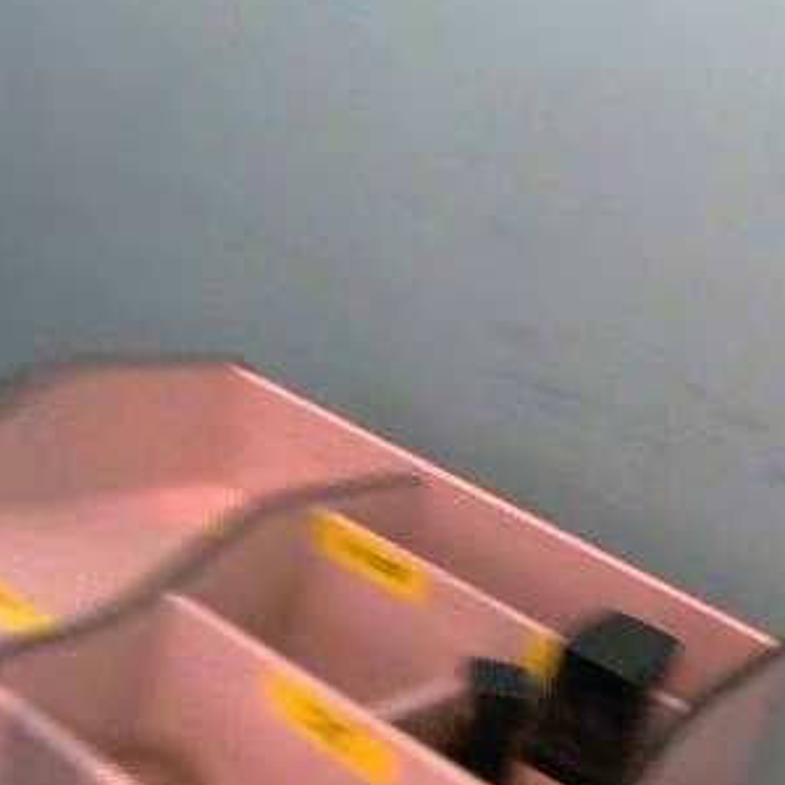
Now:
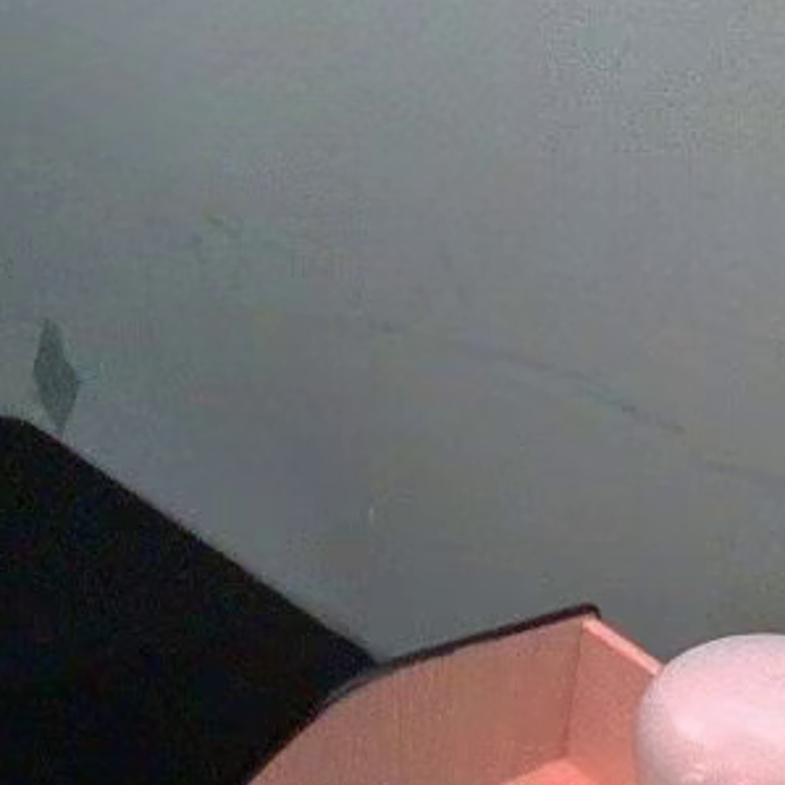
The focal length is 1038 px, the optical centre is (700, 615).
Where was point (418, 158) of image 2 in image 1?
[96, 27]
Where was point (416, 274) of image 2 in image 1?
[89, 124]
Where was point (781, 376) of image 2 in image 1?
[392, 219]
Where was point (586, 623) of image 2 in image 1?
[235, 368]
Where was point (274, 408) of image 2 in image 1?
out of view
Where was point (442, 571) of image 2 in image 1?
hidden
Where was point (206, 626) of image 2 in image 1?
out of view
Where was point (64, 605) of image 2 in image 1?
out of view
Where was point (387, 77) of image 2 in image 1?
out of view
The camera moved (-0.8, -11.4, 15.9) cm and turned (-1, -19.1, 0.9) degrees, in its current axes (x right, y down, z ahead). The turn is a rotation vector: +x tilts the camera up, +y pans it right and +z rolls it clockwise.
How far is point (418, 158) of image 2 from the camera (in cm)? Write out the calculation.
Same point in image 1: (96, 27)
Lens distortion: too large to triangulate
Depth by eye ≈ 41.2 cm
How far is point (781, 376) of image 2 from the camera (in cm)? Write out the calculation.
Same point in image 1: (392, 219)
Lens distortion: small
With the camera's turn undone = (392, 219) rotated by (1, 19.1, -0.9) degrees = (740, 217)
Disparity in y = 217 − 376 = -159 px
Pixels from centre = 217 − 615 = -398 px
Depth = (focal length × move down − pixels from centre × move ahead) / disparity = (1038 × (-11.4) − (-398) × 15.9) / (-159) = (-11833.2 − (-6328.2)) / (-159) = -5505 / (-159) = 34.6 cm
